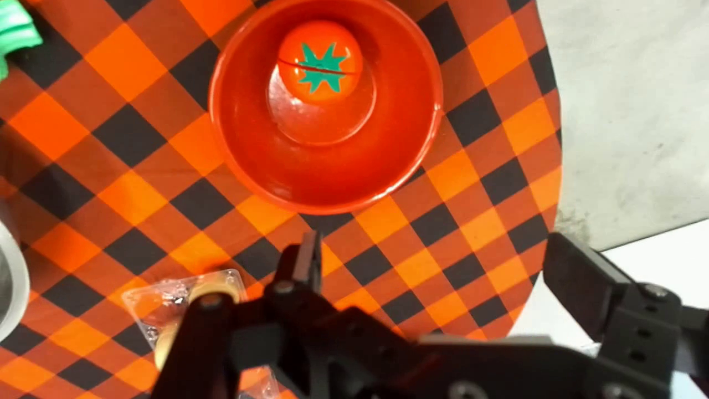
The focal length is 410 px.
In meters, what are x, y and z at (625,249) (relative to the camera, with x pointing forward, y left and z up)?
(1.377, -0.914, -0.164)

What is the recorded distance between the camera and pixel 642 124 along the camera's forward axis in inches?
45.48

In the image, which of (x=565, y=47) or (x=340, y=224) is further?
(x=565, y=47)

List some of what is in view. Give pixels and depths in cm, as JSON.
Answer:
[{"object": "red bowl", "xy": [332, 177], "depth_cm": 33.5}, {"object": "checked cloth", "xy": [426, 288], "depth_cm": 45.1}]

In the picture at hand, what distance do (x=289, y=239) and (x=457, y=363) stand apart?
322 millimetres

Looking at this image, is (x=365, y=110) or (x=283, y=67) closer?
(x=283, y=67)

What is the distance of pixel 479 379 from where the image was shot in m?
0.08

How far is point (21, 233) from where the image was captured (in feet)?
1.14

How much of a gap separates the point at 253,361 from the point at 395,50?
23.1 cm

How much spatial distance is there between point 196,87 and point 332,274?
0.22 metres

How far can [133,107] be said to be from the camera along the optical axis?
12.23 inches

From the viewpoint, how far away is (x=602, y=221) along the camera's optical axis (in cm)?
131.3

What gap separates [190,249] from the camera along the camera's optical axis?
1.258 ft

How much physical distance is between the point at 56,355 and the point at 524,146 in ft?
1.68

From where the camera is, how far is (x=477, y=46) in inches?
12.67

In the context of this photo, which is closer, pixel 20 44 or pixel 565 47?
pixel 20 44

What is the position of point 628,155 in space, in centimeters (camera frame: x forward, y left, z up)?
(119.9, -80.8, 13.1)

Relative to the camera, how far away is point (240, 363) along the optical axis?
11.1cm
